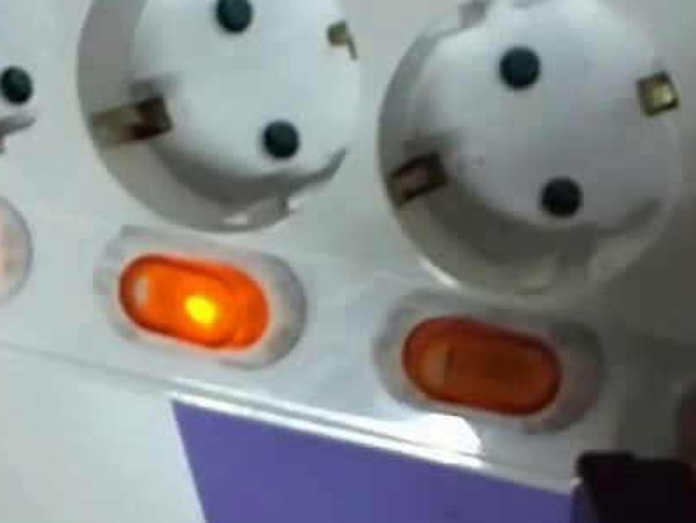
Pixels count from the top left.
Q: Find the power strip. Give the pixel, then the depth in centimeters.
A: 647,318, 16.7 cm
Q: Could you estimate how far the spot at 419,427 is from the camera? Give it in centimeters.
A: About 18.2 cm.
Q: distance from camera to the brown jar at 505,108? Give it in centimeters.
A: I can't tell, because I don't see any brown jar.
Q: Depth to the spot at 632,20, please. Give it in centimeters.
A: About 16.2 cm.
